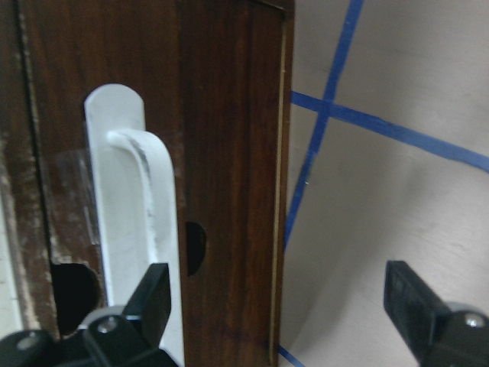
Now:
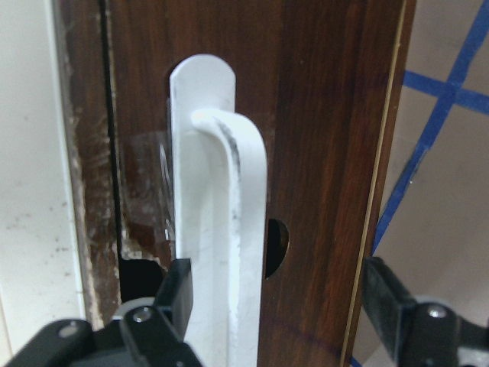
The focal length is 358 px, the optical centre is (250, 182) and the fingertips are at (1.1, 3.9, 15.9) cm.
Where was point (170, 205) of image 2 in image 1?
[93, 212]
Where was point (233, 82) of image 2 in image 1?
[141, 105]
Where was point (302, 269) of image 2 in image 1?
[223, 266]
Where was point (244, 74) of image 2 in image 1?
[151, 99]
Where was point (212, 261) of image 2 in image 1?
[136, 260]
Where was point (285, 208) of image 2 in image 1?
[201, 211]
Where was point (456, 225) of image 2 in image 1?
[343, 214]
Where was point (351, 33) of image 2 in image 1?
[242, 63]
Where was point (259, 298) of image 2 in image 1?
[180, 293]
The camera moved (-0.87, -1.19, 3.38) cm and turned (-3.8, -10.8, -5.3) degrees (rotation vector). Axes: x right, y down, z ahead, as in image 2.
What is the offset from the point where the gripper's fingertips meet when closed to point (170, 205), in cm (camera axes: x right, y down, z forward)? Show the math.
In image 1: (93, 212)
Lens distortion: small
Without the rotation = (93, 212) rotated by (3.8, 10.8, 5.3) degrees = (167, 176)
Parallax in y = 176 - 205 = -29 px
Pixels from centre = 176 - 182 = -6 px
Depth = (focal length · move down - pixels from centre · move ahead) / parallax = (358 · (-1.19) - (-6) · 3.38) / (-29) = (-426.02 - (-20.28)) / (-29) = -405.74 / (-29) = 14.0 cm
Right of the camera = (x - centre x) · depth / focal length = (170 - 250) · 14.0 / 358 = -3.1 cm
Down from the camera = (y - centre y) · depth / focal length = (205 - 182) · 14.0 / 358 = 0.9 cm
Offset = (right, down, depth) - fingertips = (-3.1, 0.9, 14.0) - (1.1, 3.9, 15.9) = (-4.2, -3.0, -1.9) cm
Between the fingers? no
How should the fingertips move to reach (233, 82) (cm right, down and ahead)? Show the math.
In image 1: (141, 105)
Lens distortion: small
Without the rotation = (141, 105) rotated by (3.8, 10.8, 5.3) degrees = (219, 76)
Parallax in x = 219 - 233 = -14 px
Pixels from centre = 219 - 250 = -31 px
Depth = (focal length · move right - pixels from centre · move ahead) / parallax = (358 · (-0.87) - (-31) · 3.38) / (-14) = (-311.46 - (-104.78)) / (-14) = -206.68 / (-14) = 14.8 cm
Right of the camera = (x - centre x) · depth / focal length = (233 - 250) · 14.8 / 358 = -0.7 cm
Down from the camera = (y - centre y) · depth / focal length = (82 - 182) · 14.8 / 358 = -4.1 cm
Offset = (right, down, depth) - fingertips = (-0.7, -4.1, 14.8) - (1.1, 3.9, 15.9) = (-1.8, -8.0, -1.1) cm
Between the fingers? no
